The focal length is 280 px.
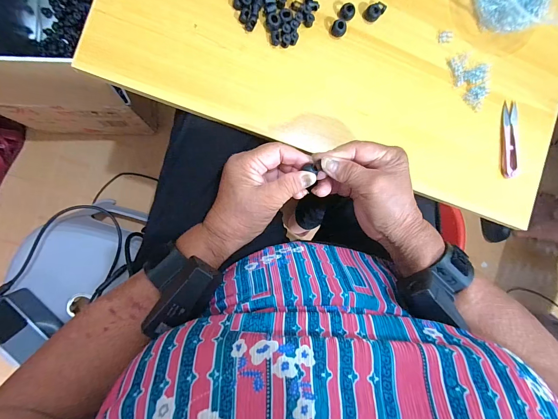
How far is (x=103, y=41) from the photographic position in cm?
29.6

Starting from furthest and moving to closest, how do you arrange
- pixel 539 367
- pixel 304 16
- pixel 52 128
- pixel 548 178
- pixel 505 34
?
pixel 548 178, pixel 52 128, pixel 505 34, pixel 304 16, pixel 539 367

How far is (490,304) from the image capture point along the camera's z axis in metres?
0.26

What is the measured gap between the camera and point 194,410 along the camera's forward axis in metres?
0.14

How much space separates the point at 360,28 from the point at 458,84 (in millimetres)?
149

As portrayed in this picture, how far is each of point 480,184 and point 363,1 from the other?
0.930 ft

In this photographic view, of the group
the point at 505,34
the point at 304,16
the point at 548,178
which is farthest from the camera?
the point at 548,178

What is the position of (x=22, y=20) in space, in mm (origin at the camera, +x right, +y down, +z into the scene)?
(-639, -470, 694)

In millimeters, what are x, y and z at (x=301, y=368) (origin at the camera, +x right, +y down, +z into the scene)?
(13, 93, 163)

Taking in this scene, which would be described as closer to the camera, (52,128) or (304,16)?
(304,16)

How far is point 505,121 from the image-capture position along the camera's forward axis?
1.243 ft

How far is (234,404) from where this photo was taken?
144mm

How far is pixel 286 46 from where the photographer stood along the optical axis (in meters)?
0.33

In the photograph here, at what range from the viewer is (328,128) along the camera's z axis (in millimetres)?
334

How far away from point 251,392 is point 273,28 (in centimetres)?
35.0

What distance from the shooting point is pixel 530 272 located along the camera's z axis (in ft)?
3.33

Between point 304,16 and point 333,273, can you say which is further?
point 304,16

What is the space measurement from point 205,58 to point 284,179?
0.562 ft

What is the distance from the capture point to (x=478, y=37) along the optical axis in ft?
1.21

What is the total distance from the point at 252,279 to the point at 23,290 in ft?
1.47

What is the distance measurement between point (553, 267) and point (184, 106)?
1.38m

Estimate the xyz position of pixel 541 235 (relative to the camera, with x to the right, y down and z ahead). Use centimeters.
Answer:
(93.3, 9.3, 99.0)

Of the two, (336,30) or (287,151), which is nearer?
(287,151)
